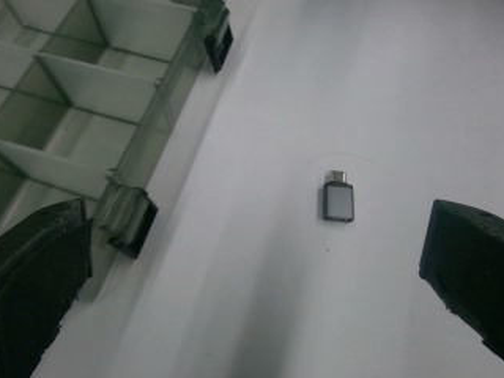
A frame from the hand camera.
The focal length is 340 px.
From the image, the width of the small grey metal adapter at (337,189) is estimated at 15 millimetres.
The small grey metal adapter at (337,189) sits 172 millimetres from the camera.
